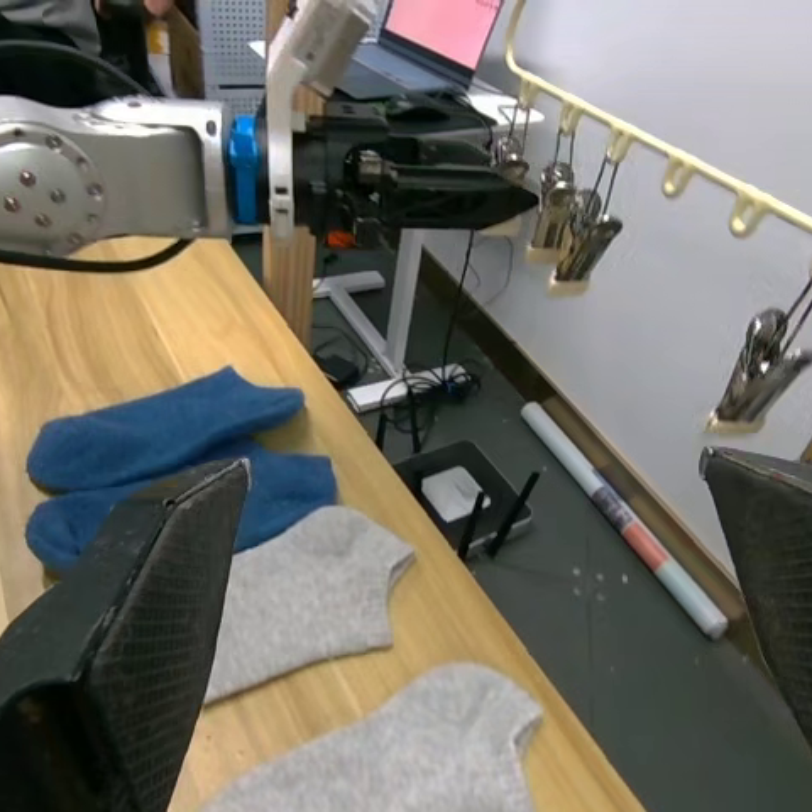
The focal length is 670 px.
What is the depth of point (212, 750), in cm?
31.0
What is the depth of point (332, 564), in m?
0.40
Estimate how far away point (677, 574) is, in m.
1.19
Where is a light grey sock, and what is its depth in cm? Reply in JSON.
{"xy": [307, 592], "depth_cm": 38.4}
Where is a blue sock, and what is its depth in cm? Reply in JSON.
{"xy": [148, 438], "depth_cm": 45.1}
